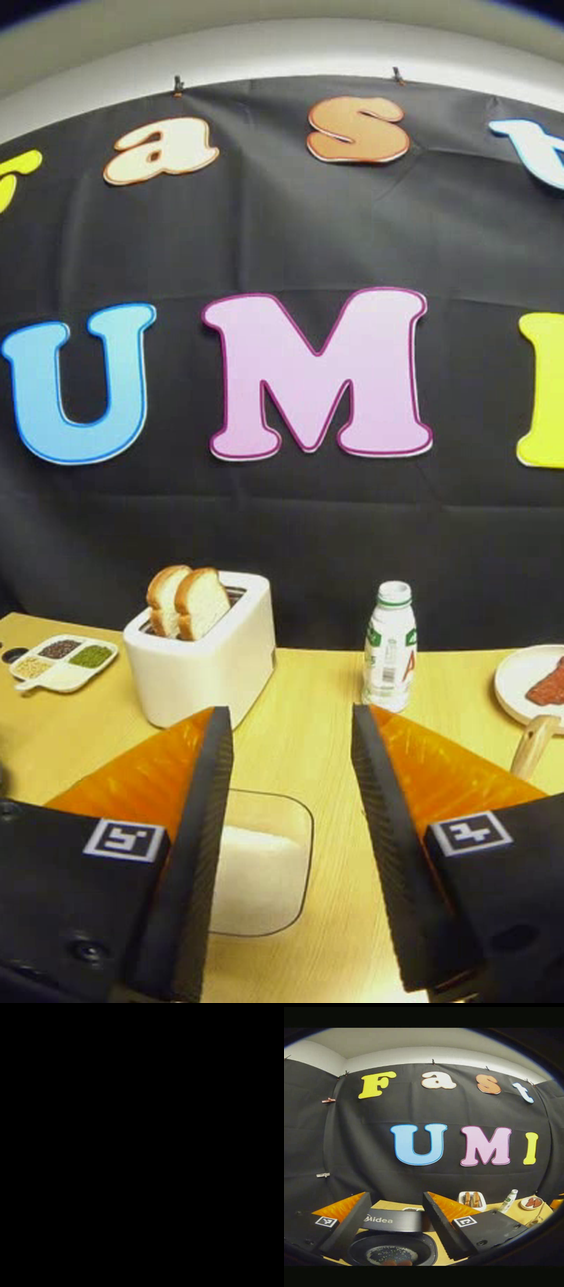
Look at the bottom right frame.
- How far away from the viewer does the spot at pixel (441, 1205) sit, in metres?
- Looks like 0.113 m.
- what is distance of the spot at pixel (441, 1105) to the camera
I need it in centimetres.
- 70.6 cm from the camera.
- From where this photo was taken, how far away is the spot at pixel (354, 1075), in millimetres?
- The depth is 660 mm.
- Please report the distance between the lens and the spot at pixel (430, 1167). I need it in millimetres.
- 740 mm from the camera.
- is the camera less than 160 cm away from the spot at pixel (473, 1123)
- Yes.
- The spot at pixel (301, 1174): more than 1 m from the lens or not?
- No.
